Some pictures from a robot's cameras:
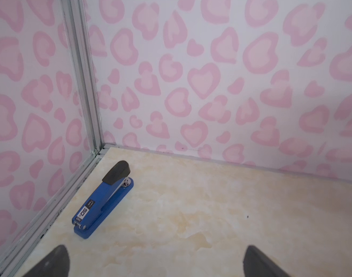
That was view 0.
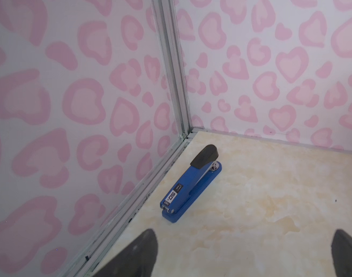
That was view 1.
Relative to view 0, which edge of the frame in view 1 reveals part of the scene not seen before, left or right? left
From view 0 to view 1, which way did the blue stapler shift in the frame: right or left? right
